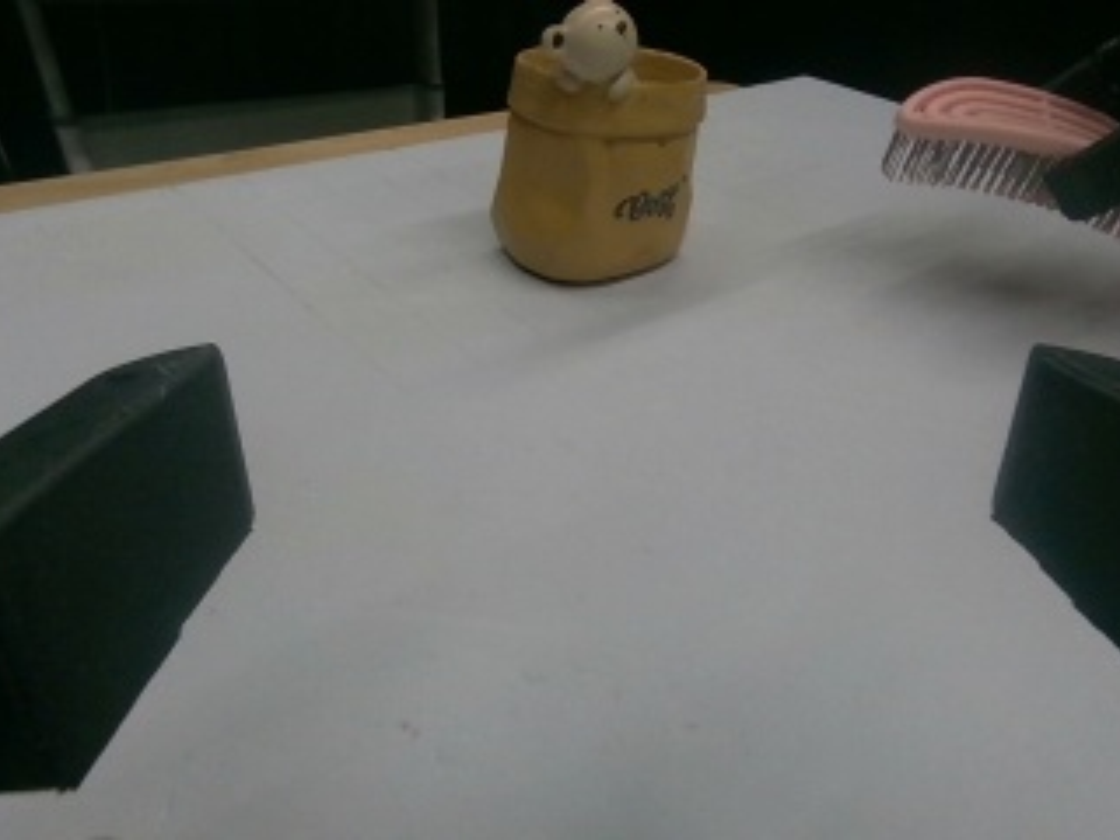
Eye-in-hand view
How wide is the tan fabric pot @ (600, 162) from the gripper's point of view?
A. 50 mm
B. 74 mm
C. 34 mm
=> B
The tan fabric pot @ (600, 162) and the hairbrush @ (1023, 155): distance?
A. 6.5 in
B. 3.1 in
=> A
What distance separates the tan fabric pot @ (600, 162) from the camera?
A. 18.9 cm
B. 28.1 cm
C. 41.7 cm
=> B
